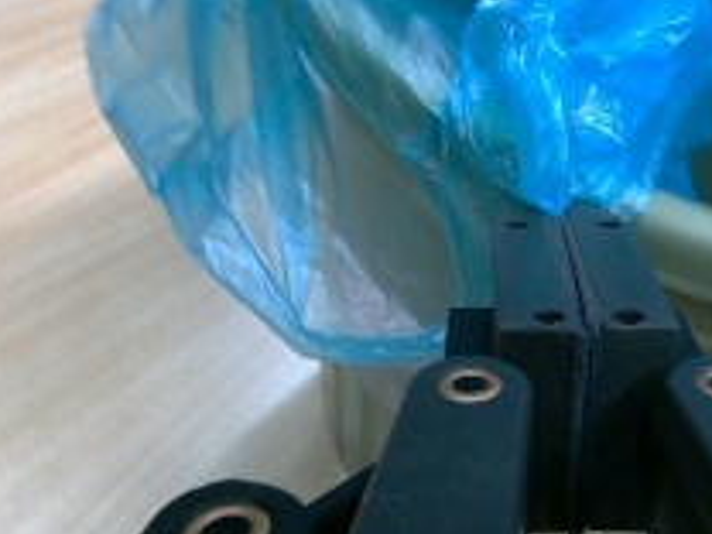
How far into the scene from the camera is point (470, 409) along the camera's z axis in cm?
6.8

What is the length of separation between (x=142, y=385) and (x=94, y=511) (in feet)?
0.162

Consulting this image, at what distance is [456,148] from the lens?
0.376 ft

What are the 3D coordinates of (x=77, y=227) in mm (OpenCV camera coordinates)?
(-119, -18, 349)

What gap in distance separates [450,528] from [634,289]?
0.040 m

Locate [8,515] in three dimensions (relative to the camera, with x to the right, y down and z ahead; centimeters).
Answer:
(-11.1, 8.1, 26.7)

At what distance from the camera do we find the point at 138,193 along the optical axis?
365 millimetres

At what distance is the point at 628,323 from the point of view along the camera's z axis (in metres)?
0.078

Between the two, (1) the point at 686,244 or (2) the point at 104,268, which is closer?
(1) the point at 686,244

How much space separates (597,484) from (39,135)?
1.191ft

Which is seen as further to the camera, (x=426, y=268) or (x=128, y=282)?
(x=128, y=282)

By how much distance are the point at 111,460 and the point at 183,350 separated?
0.162 ft

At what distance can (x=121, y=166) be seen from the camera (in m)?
0.377

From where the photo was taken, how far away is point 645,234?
10.6 centimetres

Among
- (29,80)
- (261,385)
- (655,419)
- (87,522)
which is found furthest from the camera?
(29,80)

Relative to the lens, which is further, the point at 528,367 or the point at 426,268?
the point at 426,268

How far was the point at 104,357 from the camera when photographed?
1.010ft

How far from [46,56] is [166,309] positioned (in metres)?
0.186

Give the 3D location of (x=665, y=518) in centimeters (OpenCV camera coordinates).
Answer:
(3.3, 2.7, 7.5)

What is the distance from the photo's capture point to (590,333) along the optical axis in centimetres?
7.7

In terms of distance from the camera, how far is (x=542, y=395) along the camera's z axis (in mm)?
77

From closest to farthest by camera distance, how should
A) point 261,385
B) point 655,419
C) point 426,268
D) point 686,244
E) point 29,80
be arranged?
point 655,419
point 686,244
point 426,268
point 261,385
point 29,80
